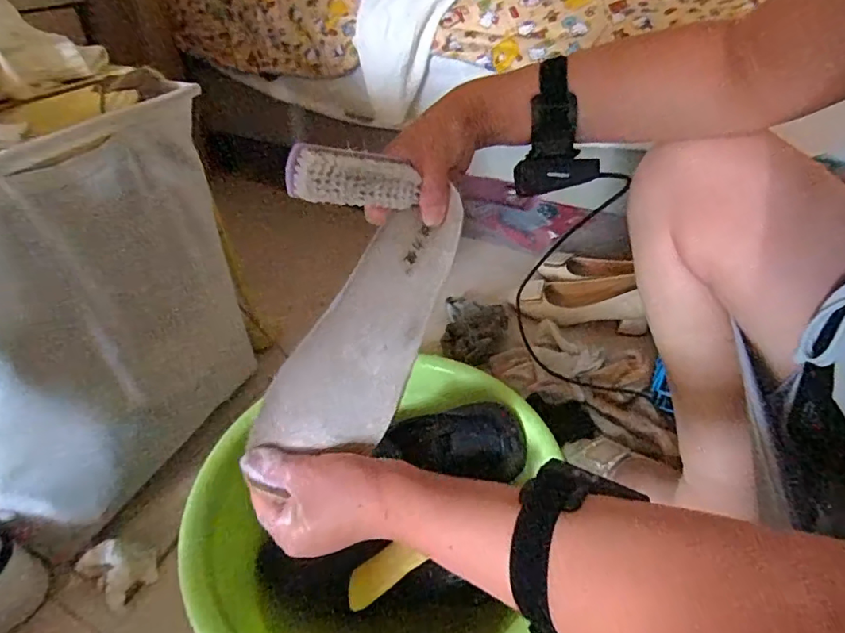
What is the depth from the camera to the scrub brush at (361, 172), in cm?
37.4
